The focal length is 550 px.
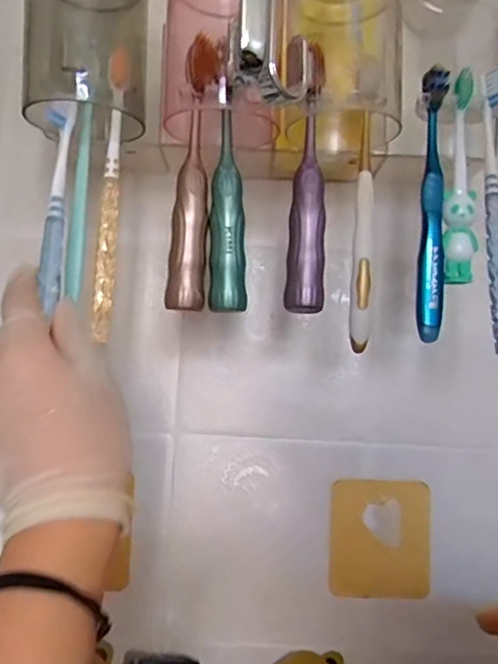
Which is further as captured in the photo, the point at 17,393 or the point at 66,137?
the point at 66,137

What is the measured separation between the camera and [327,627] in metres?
0.400

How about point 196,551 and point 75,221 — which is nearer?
point 75,221

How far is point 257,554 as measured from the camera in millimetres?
414

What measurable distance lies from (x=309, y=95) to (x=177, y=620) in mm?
379

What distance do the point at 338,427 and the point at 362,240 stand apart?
156 millimetres

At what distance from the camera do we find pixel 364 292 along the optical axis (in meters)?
0.341

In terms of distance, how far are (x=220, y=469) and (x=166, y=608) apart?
109 mm

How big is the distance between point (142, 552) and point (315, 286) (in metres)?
0.240

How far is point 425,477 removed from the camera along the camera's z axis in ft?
1.366

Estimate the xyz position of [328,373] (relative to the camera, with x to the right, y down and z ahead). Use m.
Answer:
(0.064, 0.033, 0.436)

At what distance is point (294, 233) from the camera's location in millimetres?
347

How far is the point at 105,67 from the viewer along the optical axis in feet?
1.186

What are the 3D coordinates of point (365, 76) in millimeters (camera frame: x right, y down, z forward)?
(75, -163, 360)

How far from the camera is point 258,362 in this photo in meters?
0.438

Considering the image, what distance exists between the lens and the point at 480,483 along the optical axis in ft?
1.365

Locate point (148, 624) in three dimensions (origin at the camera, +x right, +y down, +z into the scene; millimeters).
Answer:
(-74, 215, 401)

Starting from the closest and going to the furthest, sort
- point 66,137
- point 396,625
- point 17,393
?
point 17,393, point 66,137, point 396,625

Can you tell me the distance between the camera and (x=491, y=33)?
41.3 centimetres

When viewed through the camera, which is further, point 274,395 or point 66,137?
point 274,395

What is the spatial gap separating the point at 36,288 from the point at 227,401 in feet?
0.603

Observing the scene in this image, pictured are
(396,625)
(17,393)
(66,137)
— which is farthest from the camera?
(396,625)
